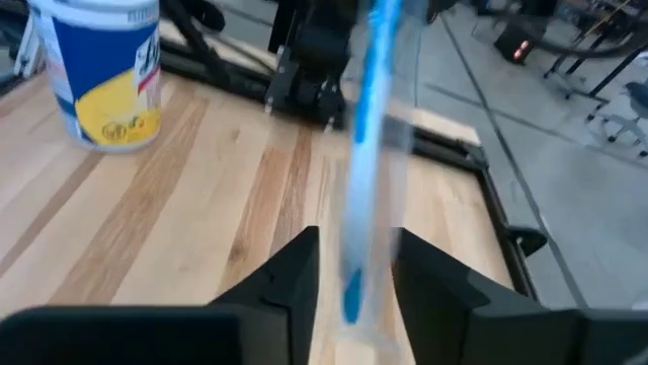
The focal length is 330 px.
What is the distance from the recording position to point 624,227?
8.107 feet

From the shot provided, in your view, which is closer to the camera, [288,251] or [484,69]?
[288,251]

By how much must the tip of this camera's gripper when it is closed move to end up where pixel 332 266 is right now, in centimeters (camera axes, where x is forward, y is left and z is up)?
(29.3, 0.1, -8.3)

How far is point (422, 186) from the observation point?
56.5 centimetres

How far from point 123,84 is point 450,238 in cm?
47.4

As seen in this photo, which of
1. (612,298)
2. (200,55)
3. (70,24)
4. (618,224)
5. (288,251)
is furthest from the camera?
(618,224)

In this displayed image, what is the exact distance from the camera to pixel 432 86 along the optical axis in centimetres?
300.5

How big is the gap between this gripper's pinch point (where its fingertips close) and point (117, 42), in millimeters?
325

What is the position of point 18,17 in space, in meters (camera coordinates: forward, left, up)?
(0.494, 0.463, 0.251)

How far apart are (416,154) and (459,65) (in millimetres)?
3464

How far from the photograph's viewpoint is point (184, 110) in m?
0.495

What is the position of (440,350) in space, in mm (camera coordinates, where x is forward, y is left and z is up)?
(69, -25, -35)

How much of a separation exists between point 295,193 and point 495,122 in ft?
9.867

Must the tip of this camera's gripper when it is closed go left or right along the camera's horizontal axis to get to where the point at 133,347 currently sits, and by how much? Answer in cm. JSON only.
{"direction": "left", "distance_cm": 3.2}

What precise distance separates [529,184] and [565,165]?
72.6 cm

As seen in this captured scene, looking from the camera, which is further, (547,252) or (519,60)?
(519,60)

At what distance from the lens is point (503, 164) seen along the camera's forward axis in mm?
2506

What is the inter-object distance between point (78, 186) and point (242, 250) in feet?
0.637

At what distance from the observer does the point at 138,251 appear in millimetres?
336

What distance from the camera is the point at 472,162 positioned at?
634 millimetres

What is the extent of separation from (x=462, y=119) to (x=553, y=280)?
145.3 cm

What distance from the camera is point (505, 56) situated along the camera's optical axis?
4.374 metres

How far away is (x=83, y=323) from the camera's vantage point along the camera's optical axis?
3.5 centimetres

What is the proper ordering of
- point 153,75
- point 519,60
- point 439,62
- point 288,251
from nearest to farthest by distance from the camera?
point 288,251
point 153,75
point 439,62
point 519,60

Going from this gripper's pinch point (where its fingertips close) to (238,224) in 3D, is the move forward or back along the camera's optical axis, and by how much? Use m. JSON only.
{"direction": "forward", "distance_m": 0.286}

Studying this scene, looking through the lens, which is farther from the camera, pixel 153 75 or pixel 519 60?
pixel 519 60

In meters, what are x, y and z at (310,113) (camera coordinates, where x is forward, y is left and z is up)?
(0.561, 0.025, 0.120)
